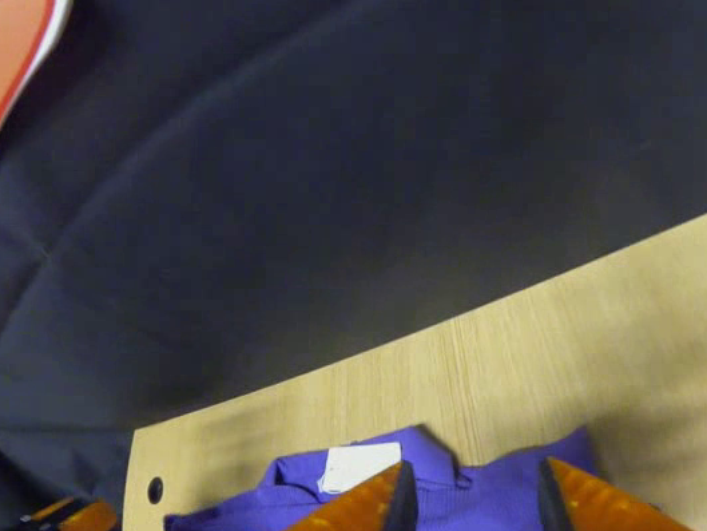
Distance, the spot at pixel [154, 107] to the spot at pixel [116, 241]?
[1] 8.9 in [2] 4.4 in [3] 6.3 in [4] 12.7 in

[2]

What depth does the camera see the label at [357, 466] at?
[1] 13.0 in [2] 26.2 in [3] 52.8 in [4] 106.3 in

[1]

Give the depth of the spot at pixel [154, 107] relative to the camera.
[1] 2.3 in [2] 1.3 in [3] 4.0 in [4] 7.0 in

[4]

